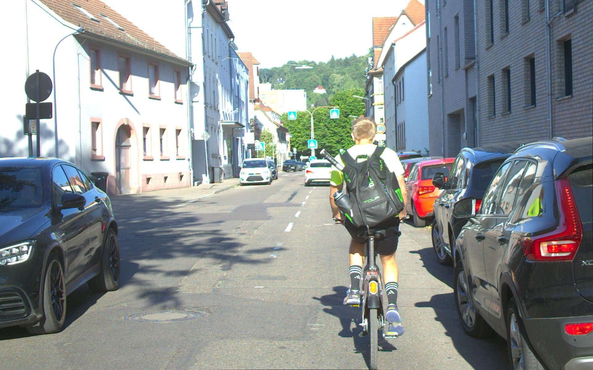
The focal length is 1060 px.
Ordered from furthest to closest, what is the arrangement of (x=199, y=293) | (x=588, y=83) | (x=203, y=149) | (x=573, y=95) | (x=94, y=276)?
(x=203, y=149)
(x=573, y=95)
(x=588, y=83)
(x=199, y=293)
(x=94, y=276)

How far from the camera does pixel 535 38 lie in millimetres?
26101

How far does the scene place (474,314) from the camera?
9.20 m

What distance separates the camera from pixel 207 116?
60.1 metres

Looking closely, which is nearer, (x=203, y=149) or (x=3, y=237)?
(x=3, y=237)

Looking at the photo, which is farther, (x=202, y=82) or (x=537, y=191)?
(x=202, y=82)

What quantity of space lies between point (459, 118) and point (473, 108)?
13.2 feet

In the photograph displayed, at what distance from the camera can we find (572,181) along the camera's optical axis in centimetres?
606

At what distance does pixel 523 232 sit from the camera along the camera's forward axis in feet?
21.7

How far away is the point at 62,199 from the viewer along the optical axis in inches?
422

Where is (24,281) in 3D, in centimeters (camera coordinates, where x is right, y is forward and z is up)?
(-235, 924, -87)

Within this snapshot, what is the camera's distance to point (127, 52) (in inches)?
1860

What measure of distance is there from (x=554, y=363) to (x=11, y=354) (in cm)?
464

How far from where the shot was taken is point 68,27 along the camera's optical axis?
42.4m

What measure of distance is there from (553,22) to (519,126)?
5178 millimetres

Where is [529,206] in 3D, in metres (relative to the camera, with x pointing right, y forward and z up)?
(1.51, 6.79, -0.16)

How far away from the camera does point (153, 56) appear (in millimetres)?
50855

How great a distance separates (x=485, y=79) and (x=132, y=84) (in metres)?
20.0

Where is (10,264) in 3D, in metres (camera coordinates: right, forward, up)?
(-2.48, 9.26, -0.72)

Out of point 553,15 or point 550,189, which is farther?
point 553,15

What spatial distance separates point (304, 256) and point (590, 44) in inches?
310

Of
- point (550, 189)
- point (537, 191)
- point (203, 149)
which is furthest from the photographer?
point (203, 149)

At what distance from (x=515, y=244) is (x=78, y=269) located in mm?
4952
